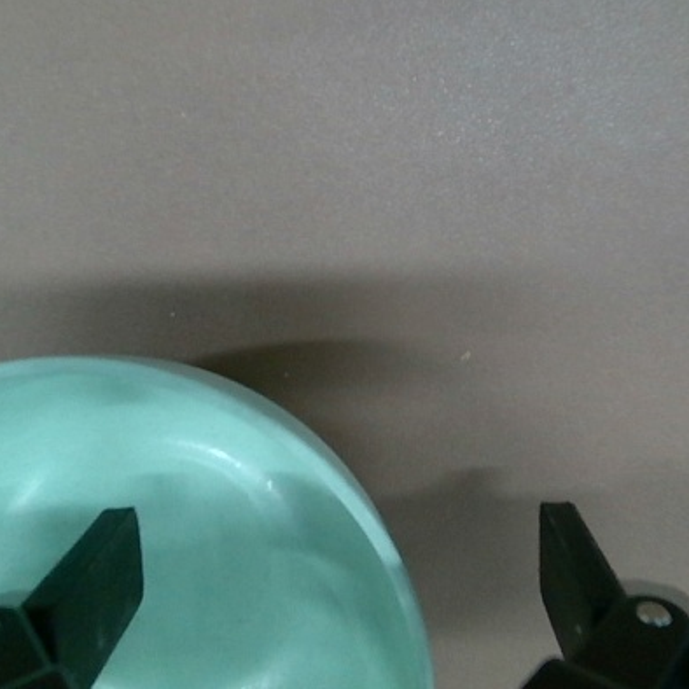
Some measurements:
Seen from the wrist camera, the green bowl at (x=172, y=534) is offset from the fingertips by 4.2 centimetres to the left.
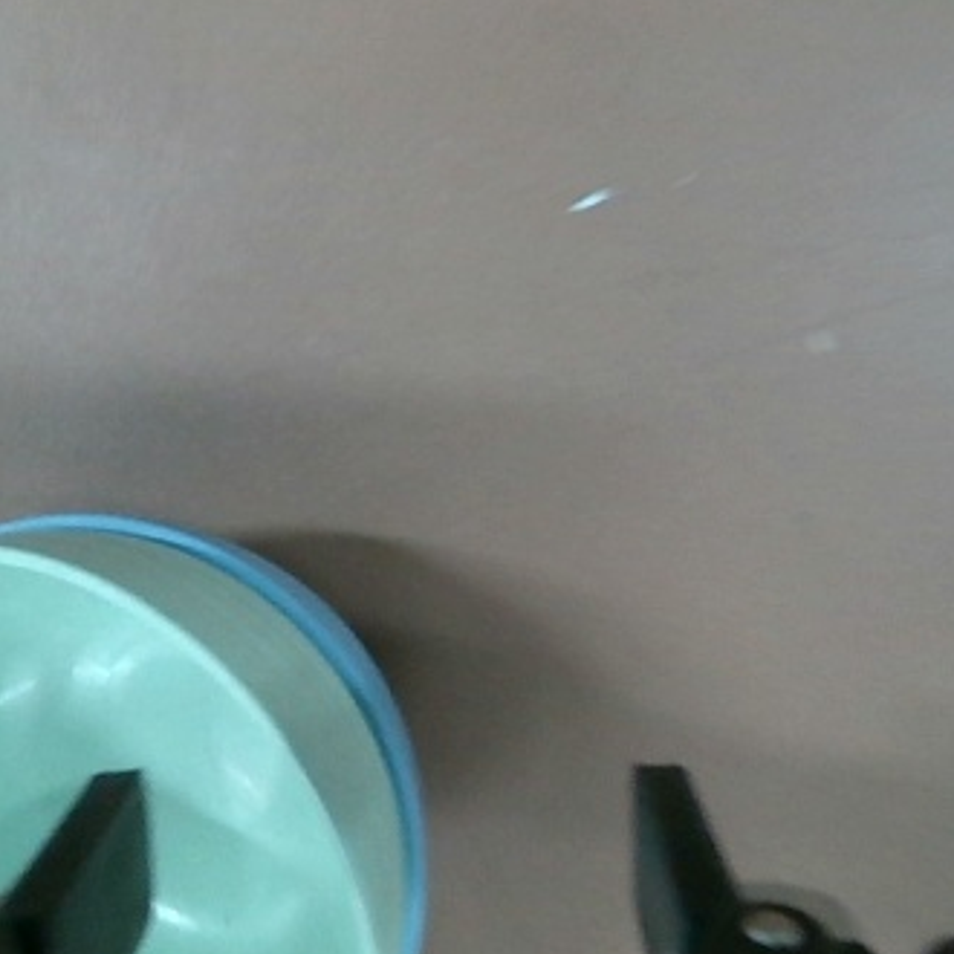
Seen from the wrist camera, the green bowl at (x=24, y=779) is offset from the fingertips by 8.4 centimetres to the left.
